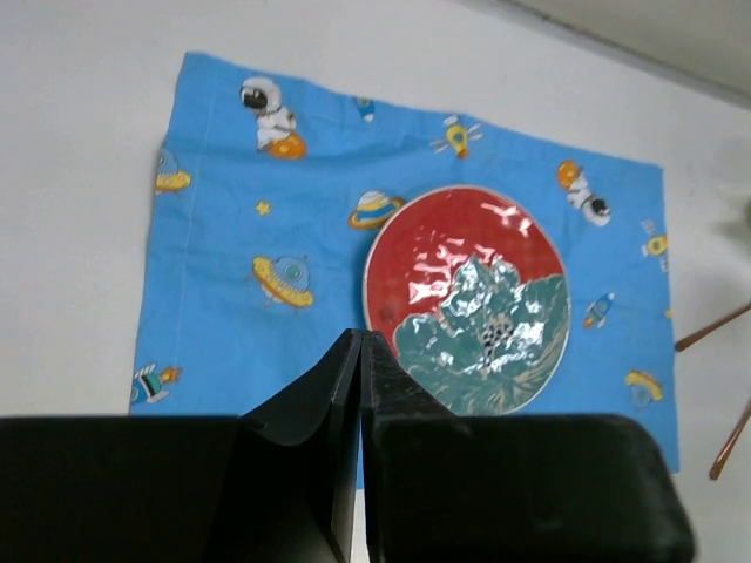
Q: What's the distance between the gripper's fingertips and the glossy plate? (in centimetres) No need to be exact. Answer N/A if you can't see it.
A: 30
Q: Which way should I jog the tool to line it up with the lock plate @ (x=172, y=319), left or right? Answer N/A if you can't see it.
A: N/A
